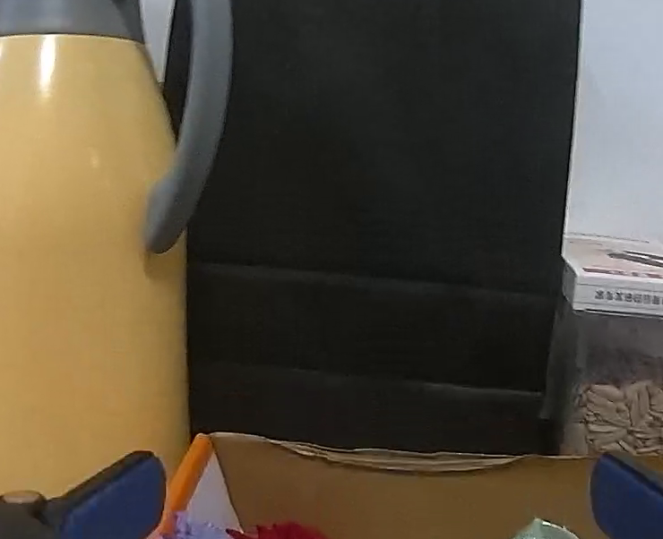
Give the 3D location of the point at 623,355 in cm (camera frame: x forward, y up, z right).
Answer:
(38.0, -5.2, 17.8)

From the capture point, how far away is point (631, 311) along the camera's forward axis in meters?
0.340

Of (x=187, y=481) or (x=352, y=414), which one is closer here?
(x=187, y=481)

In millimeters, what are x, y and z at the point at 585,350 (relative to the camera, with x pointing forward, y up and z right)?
(384, -49, 154)

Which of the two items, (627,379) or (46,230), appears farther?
(627,379)

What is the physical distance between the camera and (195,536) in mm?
230

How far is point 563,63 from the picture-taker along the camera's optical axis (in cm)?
35.6

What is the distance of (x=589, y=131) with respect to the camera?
47.7 cm

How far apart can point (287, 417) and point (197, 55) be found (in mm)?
248

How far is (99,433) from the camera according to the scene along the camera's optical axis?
27.8 centimetres

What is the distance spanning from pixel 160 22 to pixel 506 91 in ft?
0.846

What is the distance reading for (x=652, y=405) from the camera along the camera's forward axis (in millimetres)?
380

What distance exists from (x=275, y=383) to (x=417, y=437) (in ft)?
0.315

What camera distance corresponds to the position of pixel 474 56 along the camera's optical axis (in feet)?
1.214

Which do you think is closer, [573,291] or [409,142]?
[573,291]

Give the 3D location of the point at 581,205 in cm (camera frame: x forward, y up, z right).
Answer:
(49.0, 5.1, 19.2)

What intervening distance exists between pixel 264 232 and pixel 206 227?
0.037m

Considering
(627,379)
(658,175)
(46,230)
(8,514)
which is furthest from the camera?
(658,175)

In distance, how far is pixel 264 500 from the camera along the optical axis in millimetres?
304

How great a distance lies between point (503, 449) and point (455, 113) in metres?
0.210

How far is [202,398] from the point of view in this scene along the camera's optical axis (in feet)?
1.397

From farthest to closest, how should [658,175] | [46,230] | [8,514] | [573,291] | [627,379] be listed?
[658,175] > [627,379] > [573,291] > [46,230] > [8,514]

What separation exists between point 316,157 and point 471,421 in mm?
188
